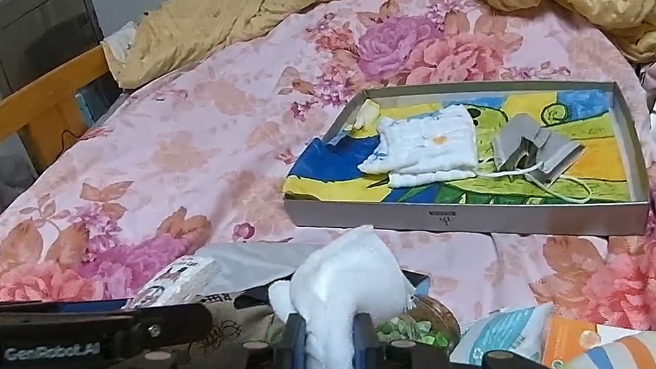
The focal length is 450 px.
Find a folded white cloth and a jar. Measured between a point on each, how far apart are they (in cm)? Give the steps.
Folded white cloth: at (427, 148), depth: about 47.0 cm
Jar: at (430, 317), depth: about 28.4 cm
Offset in the image plane: about 14.4 cm
Depth offset = 47.0 - 28.4 = 18.6 cm
Total distance = sqrt(offset in the image plane^2 + depth offset^2) = sqrt(14.4^2 + 18.6^2) = 23.5 cm
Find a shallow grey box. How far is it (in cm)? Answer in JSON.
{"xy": [467, 216], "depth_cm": 38.2}
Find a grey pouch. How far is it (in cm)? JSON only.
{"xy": [532, 151], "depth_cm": 39.5}
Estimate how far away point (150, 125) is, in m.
0.58
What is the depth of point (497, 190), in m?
0.42
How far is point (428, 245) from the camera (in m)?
0.40
